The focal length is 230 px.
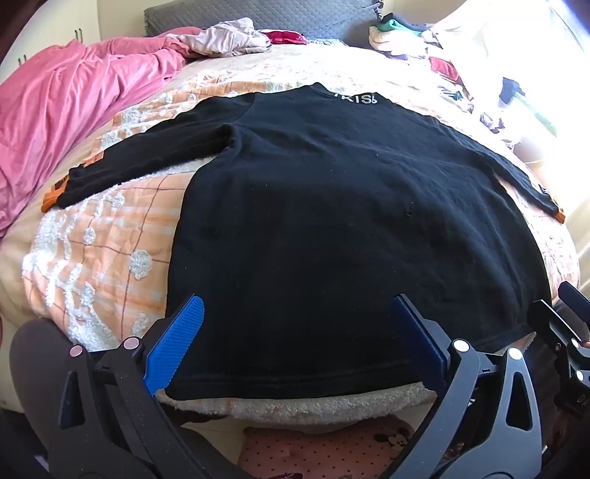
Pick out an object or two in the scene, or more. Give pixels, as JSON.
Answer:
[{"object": "pink duvet", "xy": [55, 111]}]

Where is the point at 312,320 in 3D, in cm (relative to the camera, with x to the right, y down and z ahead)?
(1.2, 5.8, 14.5)

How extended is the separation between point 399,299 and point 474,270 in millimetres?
132

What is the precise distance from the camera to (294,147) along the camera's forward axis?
240mm

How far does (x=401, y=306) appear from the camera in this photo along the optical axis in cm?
9.5

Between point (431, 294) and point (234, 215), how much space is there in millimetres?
168

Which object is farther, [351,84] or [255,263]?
[351,84]

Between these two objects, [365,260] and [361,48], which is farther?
[361,48]

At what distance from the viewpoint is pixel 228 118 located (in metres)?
0.280

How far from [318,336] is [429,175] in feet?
0.714

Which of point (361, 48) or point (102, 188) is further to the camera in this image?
point (361, 48)

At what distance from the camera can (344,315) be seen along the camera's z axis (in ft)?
0.482

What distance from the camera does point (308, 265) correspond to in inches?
6.30

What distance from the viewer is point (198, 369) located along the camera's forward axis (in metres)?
0.128

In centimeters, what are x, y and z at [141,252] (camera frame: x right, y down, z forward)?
(-13.0, 1.5, 16.2)

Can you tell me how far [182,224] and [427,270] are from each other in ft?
0.648

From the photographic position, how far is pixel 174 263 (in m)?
0.145

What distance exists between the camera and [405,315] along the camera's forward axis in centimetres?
9.0
